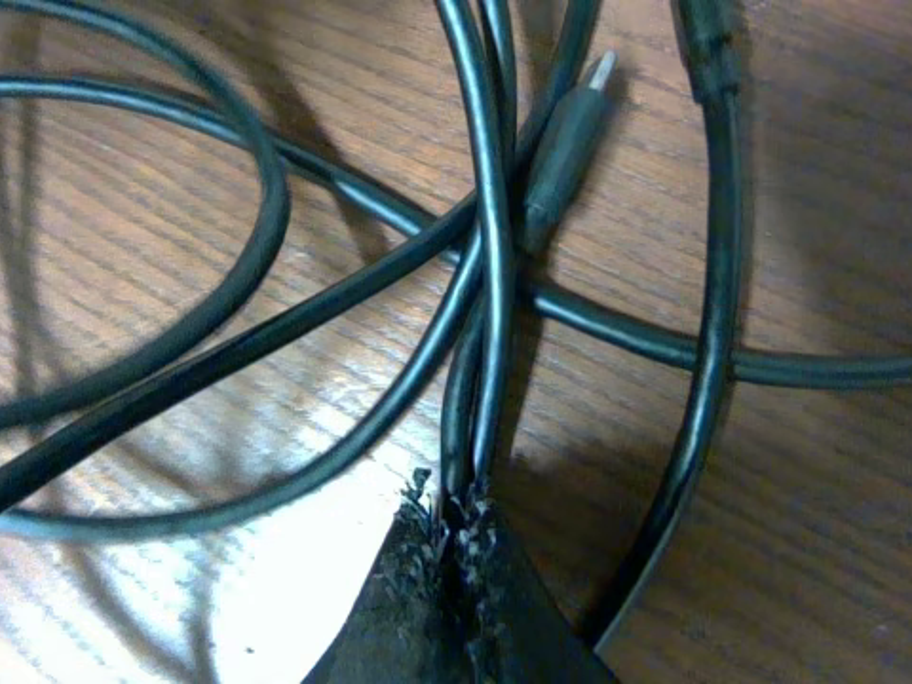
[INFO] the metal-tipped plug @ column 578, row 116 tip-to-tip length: 3.6 centimeters
